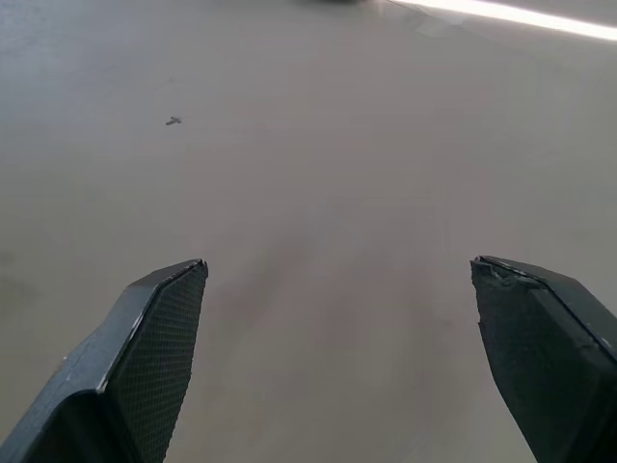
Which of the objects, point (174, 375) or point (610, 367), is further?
point (174, 375)

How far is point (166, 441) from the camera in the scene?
0.238 feet

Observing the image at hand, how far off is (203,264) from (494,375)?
0.077m

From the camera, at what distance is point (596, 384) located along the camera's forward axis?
0.188 ft

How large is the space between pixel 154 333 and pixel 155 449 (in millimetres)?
21

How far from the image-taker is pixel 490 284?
0.297ft

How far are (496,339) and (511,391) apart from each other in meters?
0.012

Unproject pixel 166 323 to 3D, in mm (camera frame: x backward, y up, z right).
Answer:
(-74, -18, -27)

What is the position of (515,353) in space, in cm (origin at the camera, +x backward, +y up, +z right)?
(-7.8, -2.6, 4.5)

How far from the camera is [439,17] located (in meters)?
0.310

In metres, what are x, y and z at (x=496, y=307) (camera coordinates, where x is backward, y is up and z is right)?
(-0.088, -0.018, 0.045)

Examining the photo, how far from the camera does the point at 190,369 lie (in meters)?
0.089

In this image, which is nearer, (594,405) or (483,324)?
(594,405)

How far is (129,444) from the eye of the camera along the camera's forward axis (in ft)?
0.198

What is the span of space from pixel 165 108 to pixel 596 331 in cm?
22.9

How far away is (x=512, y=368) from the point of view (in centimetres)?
7.9

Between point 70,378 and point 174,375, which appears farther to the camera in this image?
point 174,375

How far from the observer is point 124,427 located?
0.193ft

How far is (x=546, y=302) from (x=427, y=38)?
0.919 feet

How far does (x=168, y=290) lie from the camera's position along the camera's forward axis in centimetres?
7.6
